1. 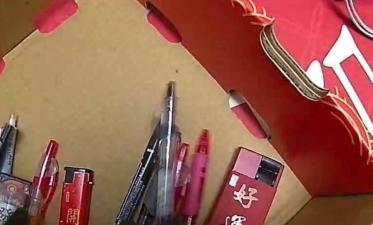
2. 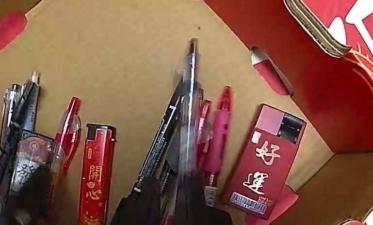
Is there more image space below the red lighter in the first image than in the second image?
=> No.
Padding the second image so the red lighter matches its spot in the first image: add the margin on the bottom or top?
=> Top.
